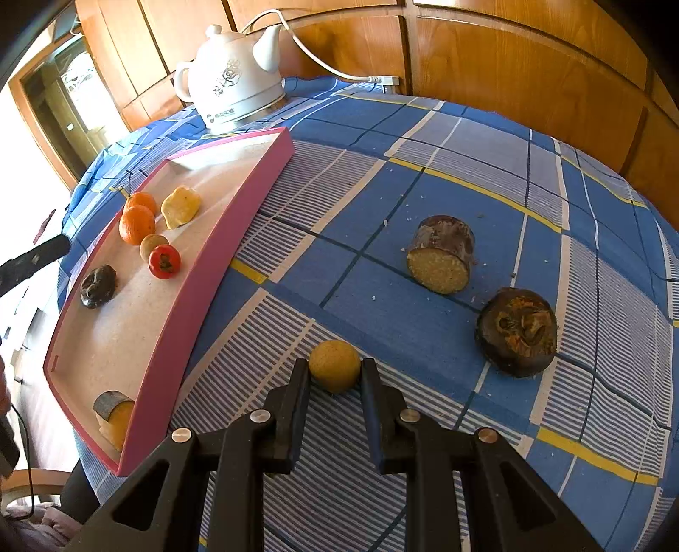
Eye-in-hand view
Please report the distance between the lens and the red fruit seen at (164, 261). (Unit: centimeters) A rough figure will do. 16
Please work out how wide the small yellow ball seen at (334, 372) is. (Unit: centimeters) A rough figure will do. 2
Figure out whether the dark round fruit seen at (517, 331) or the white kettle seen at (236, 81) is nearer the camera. dark round fruit
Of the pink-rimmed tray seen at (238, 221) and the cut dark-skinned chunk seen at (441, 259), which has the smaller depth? cut dark-skinned chunk
